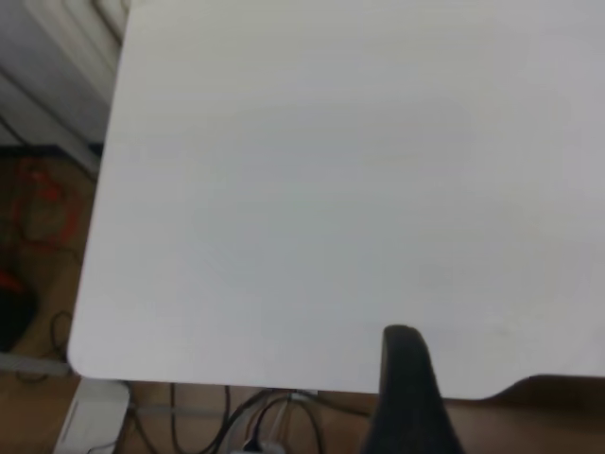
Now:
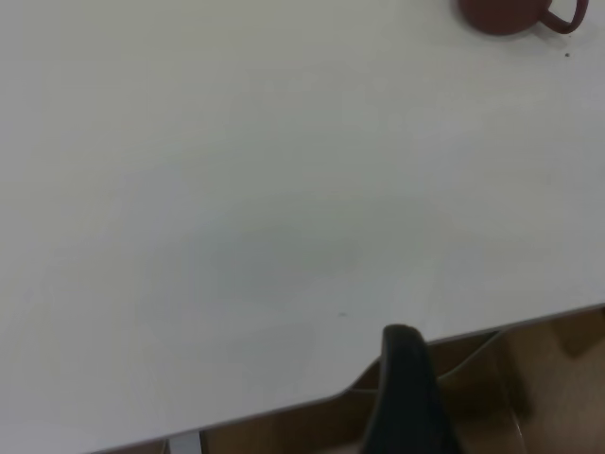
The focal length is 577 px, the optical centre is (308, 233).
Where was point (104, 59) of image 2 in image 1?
[331, 40]
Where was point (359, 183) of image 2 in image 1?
[549, 210]
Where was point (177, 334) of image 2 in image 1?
[355, 310]
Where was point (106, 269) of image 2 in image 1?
[305, 239]
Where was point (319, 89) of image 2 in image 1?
[529, 104]
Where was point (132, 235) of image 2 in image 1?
[331, 215]
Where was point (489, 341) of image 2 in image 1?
out of view
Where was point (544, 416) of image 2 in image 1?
out of view
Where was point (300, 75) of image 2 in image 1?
[513, 86]
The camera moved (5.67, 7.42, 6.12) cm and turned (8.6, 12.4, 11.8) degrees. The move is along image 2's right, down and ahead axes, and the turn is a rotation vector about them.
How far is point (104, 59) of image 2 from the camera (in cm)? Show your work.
Match in image 1: (331, 40)
Lens distortion: small
Corrected for the turn = (331, 40) rotated by (-8.6, -12.4, -11.8) degrees = (176, 141)
Parallax in y = 141 - 59 = 82 px
Pixels from centre = 141 - 233 = -92 px
Depth = (focal length * move down - pixels from centre * move ahead) / parallax = (577 * 7.42 - (-92) * 6.12) / 82 = (4281.34 - (-563.04)) / 82 = 4844.38 / 82 = 59.1 cm
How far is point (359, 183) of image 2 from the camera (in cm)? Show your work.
Match in image 1: (549, 210)
Lens distortion: small
Corrected for the turn = (549, 210) rotated by (-8.6, -12.4, -11.8) degrees = (413, 262)
Parallax in y = 262 - 183 = 79 px
Pixels from centre = 262 - 233 = 29 px
Depth = (focal length * move down - pixels from centre * move ahead) / parallax = (577 * 7.42 - 29 * 6.12) / 79 = (4281.34 - 177.48) / 79 = 4103.86 / 79 = 51.9 cm
